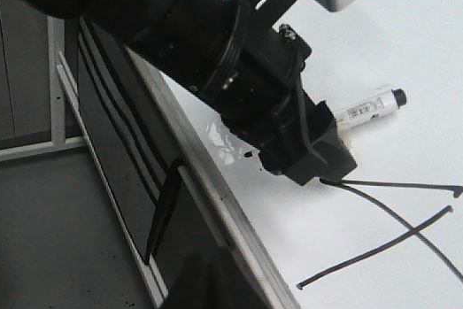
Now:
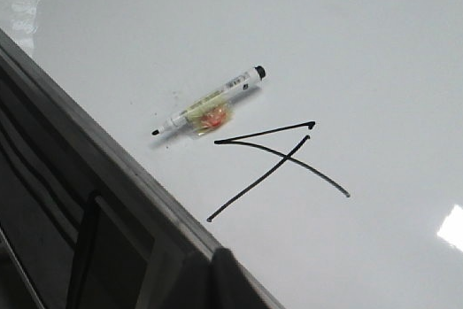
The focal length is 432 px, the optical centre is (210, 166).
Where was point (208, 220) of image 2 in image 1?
[298, 287]
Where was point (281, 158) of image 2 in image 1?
[407, 230]
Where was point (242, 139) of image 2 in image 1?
[357, 185]
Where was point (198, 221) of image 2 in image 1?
[286, 284]
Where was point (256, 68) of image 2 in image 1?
[393, 92]
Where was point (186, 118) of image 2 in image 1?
hidden
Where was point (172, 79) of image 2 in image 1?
hidden
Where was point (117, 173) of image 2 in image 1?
[201, 185]
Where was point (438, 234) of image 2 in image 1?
out of view
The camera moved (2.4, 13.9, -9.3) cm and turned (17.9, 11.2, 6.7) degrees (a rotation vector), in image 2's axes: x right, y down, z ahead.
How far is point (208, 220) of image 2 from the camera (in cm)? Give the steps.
Match in image 1: (298, 287)
Lens distortion: small
Without the rotation = (298, 287) rotated by (-17.9, -11.2, -6.7) degrees = (242, 439)
Disparity in y = 439 - 220 = 219 px
Pixels from centre = 439 - 166 = 273 px
Depth = (focal length · move down - pixels from centre · move ahead) / disparity = (432 · 13.9 - 273 · (-9.3)) / 219 = (6004.8 - (-2538.9)) / 219 = 8543.7 / 219 = 39.0 cm
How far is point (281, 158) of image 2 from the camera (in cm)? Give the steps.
Match in image 1: (407, 230)
Lens distortion: small
Without the rotation = (407, 230) rotated by (-17.9, -11.2, -6.7) degrees = (339, 349)
Disparity in y = 349 - 158 = 191 px
Pixels from centre = 349 - 166 = 183 px
Depth = (focal length · move down - pixels from centre · move ahead) / disparity = (432 · 13.9 - 183 · (-9.3)) / 191 = (6004.8 - (-1701.9)) / 191 = 7706.7 / 191 = 40.3 cm
